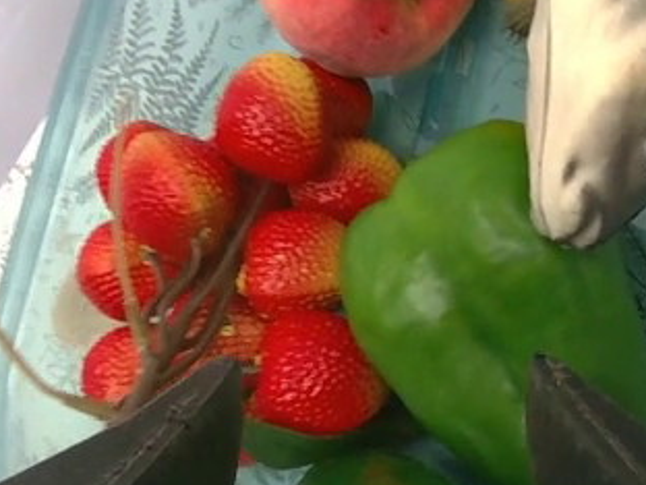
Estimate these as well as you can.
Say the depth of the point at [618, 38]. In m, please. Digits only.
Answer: 0.165
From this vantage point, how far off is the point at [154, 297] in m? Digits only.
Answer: 0.244
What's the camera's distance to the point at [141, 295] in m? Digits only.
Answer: 0.249
